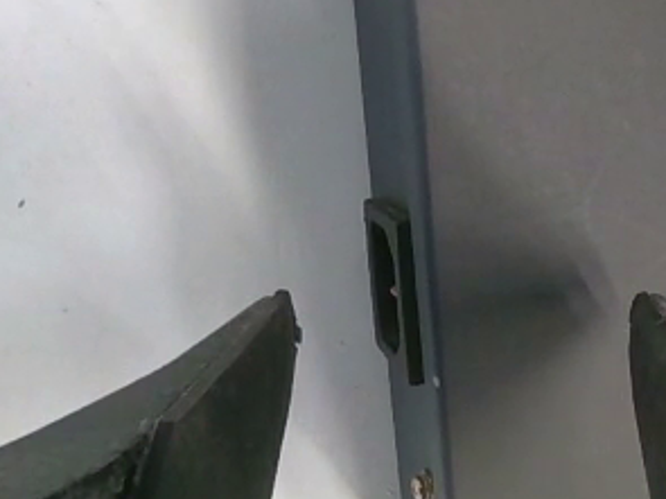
The power socket at [391, 274] and the surface at [527, 64] sit about 4.7 cm from each other.
Comparing the power socket at [391, 274] and the surface at [527, 64], the more distant object is the power socket at [391, 274].
The surface at [493, 416] sits 15.3 cm from the camera.
Relative to the camera, the surface at [50, 159] sits at a depth of 16.8 cm.
The actual distance between the surface at [393, 281] and the surface at [642, 188] is close to 4.8 cm.
As far as I can tell, the surface at [470, 450] is 15.3 cm from the camera.
The camera sees the surface at [642, 188] at a depth of 15.1 cm.
